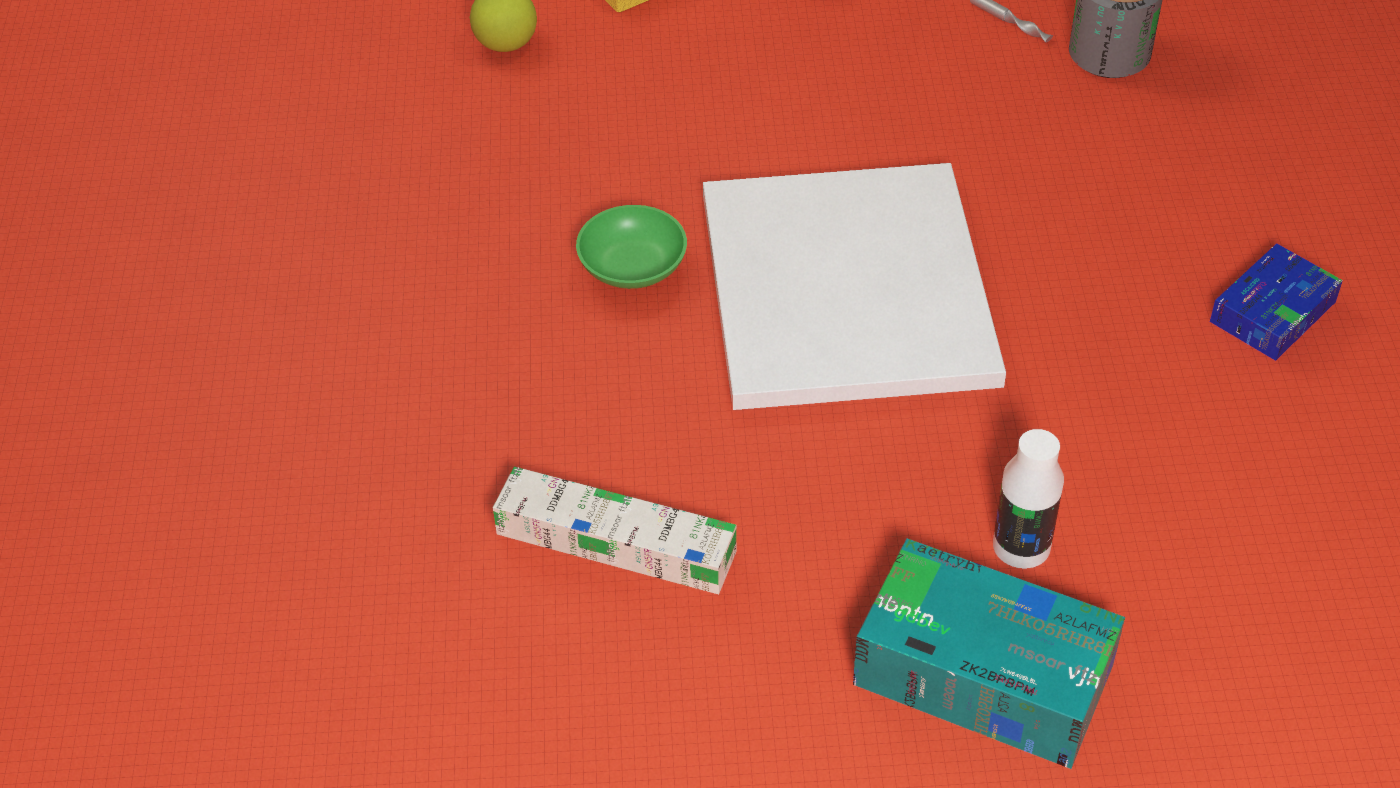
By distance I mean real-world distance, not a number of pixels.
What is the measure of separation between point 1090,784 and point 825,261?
0.536m

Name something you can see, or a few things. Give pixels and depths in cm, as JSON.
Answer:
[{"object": "box", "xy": [616, 529], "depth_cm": 153.0}]

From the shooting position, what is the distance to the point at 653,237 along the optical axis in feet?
5.845

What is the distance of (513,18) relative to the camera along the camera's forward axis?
6.311 ft

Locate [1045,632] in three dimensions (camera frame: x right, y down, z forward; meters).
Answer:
(0.248, 0.171, 1.427)

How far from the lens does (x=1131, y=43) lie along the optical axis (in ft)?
6.191

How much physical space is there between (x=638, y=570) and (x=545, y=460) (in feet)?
0.455

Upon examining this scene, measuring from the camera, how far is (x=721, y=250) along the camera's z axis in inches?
68.90

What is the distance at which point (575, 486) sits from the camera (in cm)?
155.9

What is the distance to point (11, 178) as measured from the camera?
6.094 ft

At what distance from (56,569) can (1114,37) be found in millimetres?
1066

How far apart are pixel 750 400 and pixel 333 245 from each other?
42.3 cm

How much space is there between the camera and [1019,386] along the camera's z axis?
166.7 cm

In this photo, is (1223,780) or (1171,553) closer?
(1223,780)

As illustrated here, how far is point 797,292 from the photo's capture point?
171.5 cm

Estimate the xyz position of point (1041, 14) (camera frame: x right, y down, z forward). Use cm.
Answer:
(34.2, -38.0, 199.2)

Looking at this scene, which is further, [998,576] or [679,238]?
[679,238]

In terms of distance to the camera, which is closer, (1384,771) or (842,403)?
(1384,771)
